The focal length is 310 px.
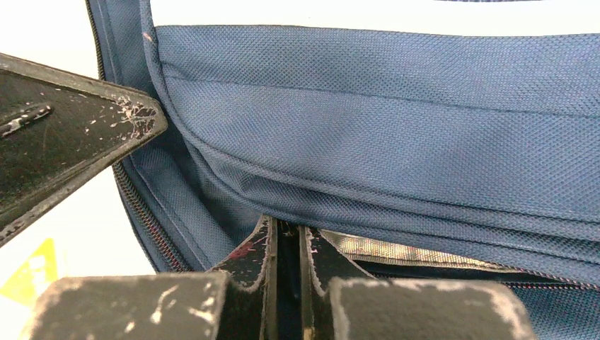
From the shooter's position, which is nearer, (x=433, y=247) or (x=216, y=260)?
(x=433, y=247)

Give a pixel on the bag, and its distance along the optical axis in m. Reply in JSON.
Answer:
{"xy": [382, 142], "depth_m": 0.095}

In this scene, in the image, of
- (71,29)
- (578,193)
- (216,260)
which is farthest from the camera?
(71,29)

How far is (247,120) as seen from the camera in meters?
0.10

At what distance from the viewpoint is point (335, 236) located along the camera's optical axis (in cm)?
11.2

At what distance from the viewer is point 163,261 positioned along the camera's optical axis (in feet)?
0.42

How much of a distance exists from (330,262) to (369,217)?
24 mm

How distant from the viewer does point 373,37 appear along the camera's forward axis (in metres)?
0.09

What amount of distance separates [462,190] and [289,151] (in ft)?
0.18

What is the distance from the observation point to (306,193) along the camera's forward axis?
0.10 metres

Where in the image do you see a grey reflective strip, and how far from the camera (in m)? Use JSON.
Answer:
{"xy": [417, 251], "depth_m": 0.105}

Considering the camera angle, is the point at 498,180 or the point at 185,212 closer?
the point at 498,180

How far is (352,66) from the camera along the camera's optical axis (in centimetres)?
9.6

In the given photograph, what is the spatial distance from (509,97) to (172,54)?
110 mm

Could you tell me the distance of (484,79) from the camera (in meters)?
0.09

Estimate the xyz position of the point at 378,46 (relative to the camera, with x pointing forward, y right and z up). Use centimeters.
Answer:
(9.2, 2.4, 3.8)

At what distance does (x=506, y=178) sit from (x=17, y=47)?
0.24 metres

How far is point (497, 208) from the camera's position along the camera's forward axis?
85 mm

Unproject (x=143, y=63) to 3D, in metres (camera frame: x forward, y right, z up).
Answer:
(0.138, -0.072, 0.050)
